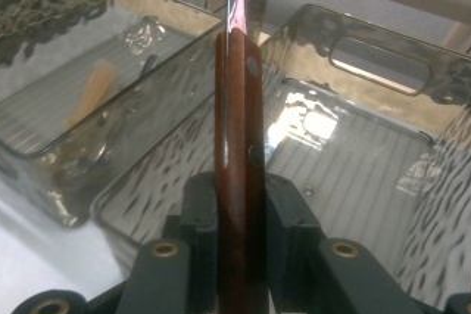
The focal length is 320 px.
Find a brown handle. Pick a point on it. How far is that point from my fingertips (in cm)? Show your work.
Where the fingertips would meet: pixel (233, 195), depth ≈ 11.2 cm
Brown handle: pixel (236, 133), depth ≈ 8.2 cm
Forward = object depth - fingertip depth = 8.2 - 11.2 = -3.0 cm
Right of the fingertips ≈ -0.2 cm
Down from the fingertips ≈ -1.8 cm
Total distance = √(forward² + right² + down²) = √((-3.0)² + (-0.2)² + (-1.8)²) = 3.5 cm
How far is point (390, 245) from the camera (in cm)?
22.4
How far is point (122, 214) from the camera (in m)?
0.16
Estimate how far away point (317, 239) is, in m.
0.06
